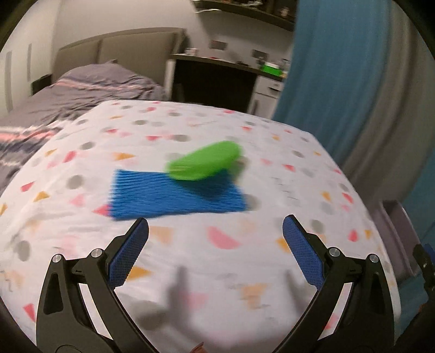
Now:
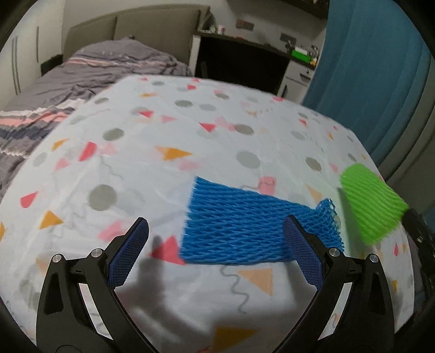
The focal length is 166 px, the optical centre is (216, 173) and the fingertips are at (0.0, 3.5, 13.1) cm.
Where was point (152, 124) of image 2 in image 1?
[115, 138]
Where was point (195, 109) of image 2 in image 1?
[148, 125]
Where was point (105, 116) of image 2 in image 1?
[84, 133]
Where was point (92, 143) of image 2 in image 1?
[73, 151]
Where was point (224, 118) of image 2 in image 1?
[169, 130]
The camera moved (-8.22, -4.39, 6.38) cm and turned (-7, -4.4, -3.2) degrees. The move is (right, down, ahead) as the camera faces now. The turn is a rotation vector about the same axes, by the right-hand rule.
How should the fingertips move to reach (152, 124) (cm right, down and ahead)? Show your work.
Match in image 1: (115, 138)
Lens distortion: too large to triangulate
Estimated depth ≈ 21.8 cm
Right of the camera ≈ -9.1 cm
Down from the camera ≈ -7.0 cm
Offset = (right, down, depth) - fingertips = (-9.1, -7.0, 21.8) - (0.0, 3.5, 13.1) = (-9.1, -10.5, 8.7) cm
Between the fingers? no
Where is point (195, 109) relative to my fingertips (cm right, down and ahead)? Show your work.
Match in image 1: (148, 125)
Lens distortion: too large to triangulate
Estimated depth ≈ 27.0 cm
Right of the camera ≈ -3.5 cm
Down from the camera ≈ -11.1 cm
Offset = (right, down, depth) - fingertips = (-3.5, -11.1, 27.0) - (0.0, 3.5, 13.1) = (-3.5, -14.6, 13.9) cm
Between the fingers? no
